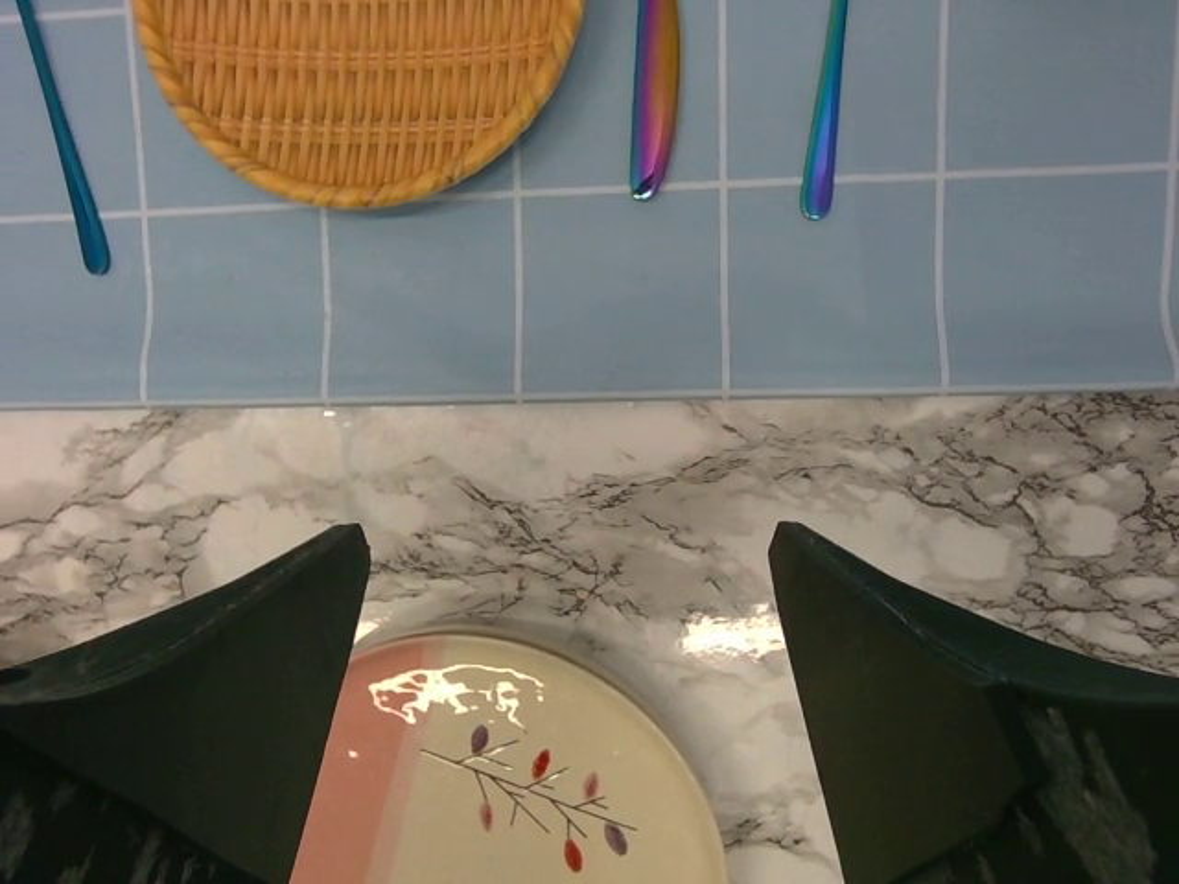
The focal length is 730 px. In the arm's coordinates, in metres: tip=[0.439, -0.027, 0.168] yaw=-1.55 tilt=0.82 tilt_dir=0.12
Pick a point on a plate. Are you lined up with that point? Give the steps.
Plate: at (485, 763)
Spot straight below the gripper: (620, 474)
Gap right in the picture ≈ -0.056 m
Gap up in the picture ≈ -0.119 m
Picture right, in the arm's axes = (cos(yaw), sin(yaw)) = (cos(-1.55), sin(-1.55)) = (0.021, -1.000)
Picture up, in the arm's axes = (-sin(yaw), cos(yaw)) = (1.000, 0.021)
Move = gap right × picture right + gap up × picture up = -0.056 × (0.021, -1.000) + (-0.119) × (1.000, 0.021) = (-0.120, 0.054) m
Target = tip + move = (0.439, -0.027) + (-0.120, 0.054) = (0.319, 0.027) m
Distance to move = √((-0.120)² + 0.054²) = 0.132 m
Lined up (within 0.02 m)? 0.132 ≥ 0.02, so no
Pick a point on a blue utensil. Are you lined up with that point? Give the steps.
Blue utensil: at (96, 253)
Spot straight below the gripper: (620, 474)
Gap right in the picture ≈ -0.227 m
Gap up in the picture ≈ 0.098 m
Picture right, in the arm's axes = (cos(yaw), sin(yaw)) = (cos(-1.55), sin(-1.55)) = (0.021, -1.000)
Picture up, in the arm's axes = (-sin(yaw), cos(yaw)) = (1.000, 0.021)
Move = gap right × picture right + gap up × picture up = -0.227 × (0.021, -1.000) + 0.098 × (1.000, 0.021) = (0.093, 0.229) m
Target = tip + move = (0.439, -0.027) + (0.093, 0.229) = (0.532, 0.202) m
Distance to move = √(0.093² + 0.229²) = 0.247 m
Lined up (within 0.02 m)? 0.247 ≥ 0.02, so no
